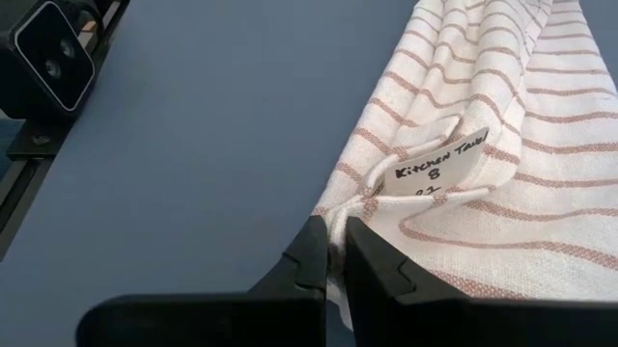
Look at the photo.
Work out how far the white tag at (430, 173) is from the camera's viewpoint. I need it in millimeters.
It's roughly 146 mm from the lens.
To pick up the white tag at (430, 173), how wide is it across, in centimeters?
It measures about 1.9 cm.
